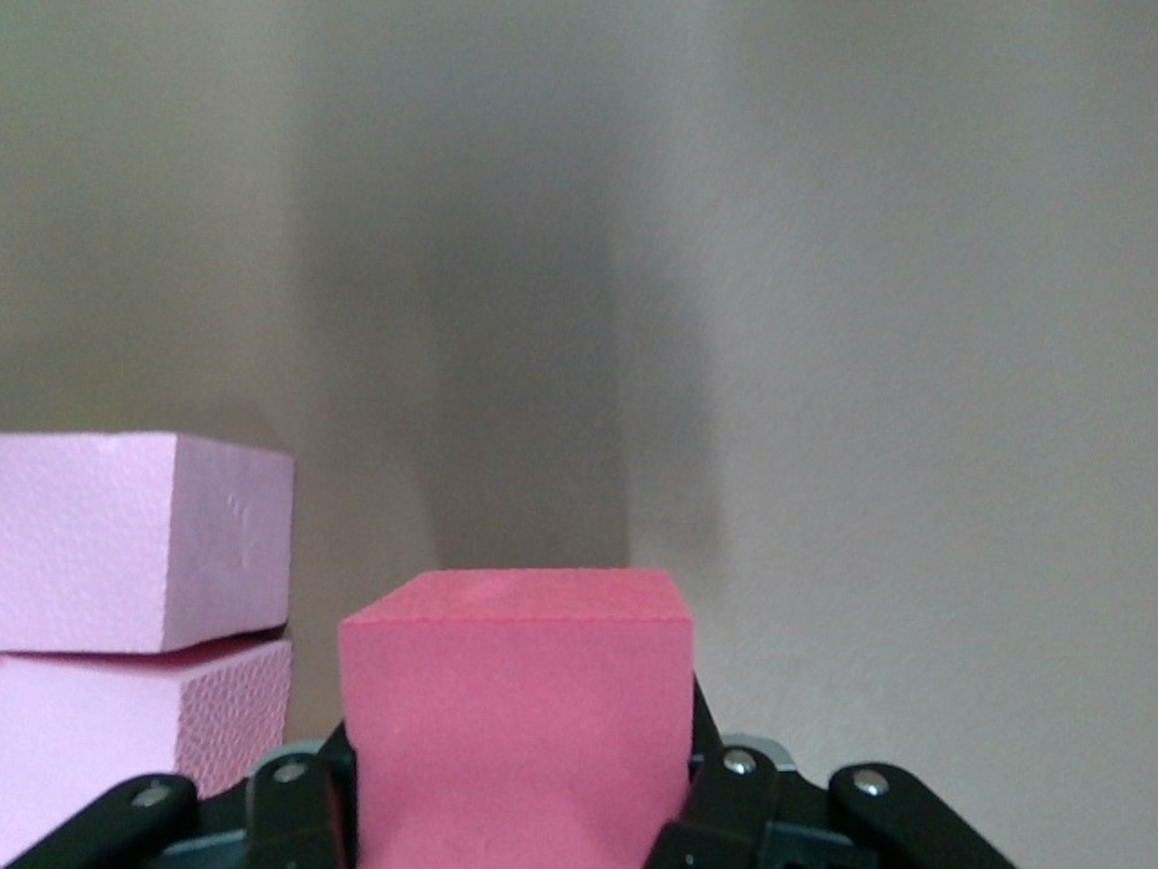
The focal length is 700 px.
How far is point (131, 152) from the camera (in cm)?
28.0
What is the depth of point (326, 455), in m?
0.25
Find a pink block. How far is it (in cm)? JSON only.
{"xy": [516, 701], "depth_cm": 11.6}
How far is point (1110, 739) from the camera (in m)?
0.21
